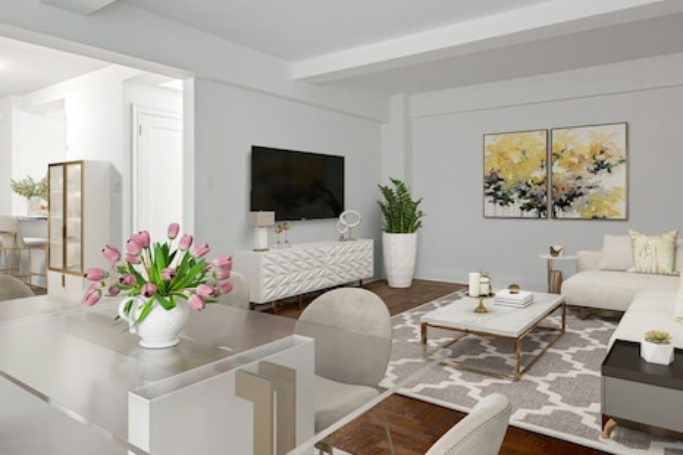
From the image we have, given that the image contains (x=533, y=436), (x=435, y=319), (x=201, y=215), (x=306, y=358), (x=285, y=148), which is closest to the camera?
(x=306, y=358)

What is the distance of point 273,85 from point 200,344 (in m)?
4.20

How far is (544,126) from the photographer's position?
631 cm

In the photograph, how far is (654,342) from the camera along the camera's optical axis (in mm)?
2499

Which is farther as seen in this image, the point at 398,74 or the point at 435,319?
the point at 398,74

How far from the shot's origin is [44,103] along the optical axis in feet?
22.4

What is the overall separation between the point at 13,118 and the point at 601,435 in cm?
806

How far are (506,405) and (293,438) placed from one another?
0.47 meters

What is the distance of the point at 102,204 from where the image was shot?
5631 mm

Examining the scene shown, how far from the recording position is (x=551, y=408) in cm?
280

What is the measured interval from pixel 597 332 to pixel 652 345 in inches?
79.3

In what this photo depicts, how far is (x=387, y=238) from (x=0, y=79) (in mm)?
5295

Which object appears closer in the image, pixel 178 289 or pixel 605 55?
pixel 178 289

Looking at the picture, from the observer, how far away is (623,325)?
3.34 m

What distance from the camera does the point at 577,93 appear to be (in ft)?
19.7

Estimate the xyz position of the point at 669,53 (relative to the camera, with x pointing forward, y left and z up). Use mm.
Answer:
(5420, -3533, 1881)

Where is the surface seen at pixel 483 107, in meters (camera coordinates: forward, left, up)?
(6.71, -1.90, 1.60)

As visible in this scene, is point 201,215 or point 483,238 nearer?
point 201,215

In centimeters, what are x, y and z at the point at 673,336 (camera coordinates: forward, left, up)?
(295, -191, -63)

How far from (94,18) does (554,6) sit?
11.5 feet

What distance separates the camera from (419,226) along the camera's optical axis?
6959 mm

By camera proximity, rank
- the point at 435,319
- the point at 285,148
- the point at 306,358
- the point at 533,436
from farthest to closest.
the point at 285,148 > the point at 435,319 > the point at 533,436 > the point at 306,358

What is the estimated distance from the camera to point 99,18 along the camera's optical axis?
3793 mm
